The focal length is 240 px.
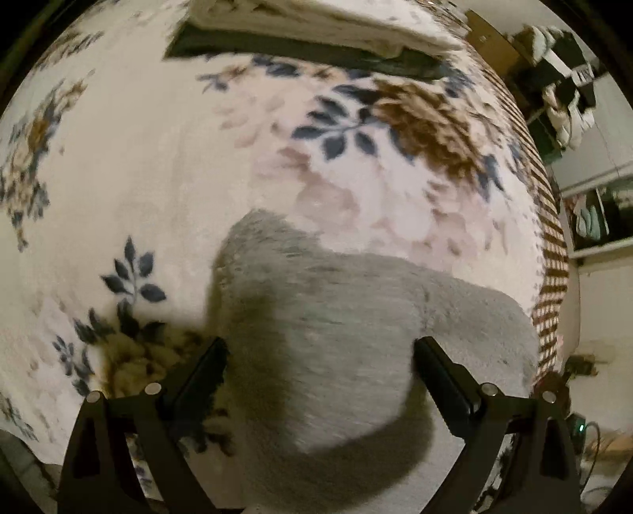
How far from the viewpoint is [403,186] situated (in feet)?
0.69

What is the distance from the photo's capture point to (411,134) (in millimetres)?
217

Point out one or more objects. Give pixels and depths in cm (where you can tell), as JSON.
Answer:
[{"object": "fluffy grey towel", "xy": [336, 328]}, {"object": "floral blanket", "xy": [158, 178], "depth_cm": 15.5}]

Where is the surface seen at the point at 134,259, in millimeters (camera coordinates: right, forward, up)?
(-145, 148, 7)

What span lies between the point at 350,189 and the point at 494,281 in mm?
202

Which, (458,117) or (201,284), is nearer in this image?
(201,284)

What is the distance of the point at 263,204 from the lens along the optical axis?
0.589 ft

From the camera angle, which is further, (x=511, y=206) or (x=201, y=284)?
(x=511, y=206)

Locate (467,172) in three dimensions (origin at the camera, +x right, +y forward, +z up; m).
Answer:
(0.174, 0.232, 0.115)

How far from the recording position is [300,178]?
0.19 m

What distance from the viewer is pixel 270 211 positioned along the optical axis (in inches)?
6.97

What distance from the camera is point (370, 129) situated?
0.671 ft

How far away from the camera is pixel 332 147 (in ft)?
0.64

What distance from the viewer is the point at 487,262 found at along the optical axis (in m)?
0.23

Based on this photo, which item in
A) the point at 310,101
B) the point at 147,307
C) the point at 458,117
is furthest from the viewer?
the point at 458,117

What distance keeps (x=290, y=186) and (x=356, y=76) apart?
16.8 centimetres

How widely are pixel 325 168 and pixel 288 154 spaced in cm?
3.4

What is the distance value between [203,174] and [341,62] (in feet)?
0.66
